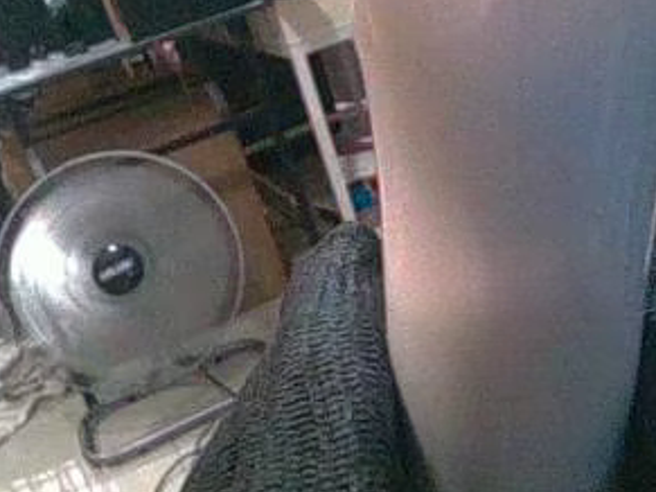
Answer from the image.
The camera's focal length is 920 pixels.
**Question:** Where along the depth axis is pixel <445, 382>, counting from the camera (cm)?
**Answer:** 6.6 centimetres

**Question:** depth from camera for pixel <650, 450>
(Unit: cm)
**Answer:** 6.9 centimetres

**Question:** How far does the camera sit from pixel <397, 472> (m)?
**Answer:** 0.063 metres

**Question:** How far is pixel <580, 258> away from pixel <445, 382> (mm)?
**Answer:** 13 millimetres

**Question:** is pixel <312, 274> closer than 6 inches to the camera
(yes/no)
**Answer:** yes

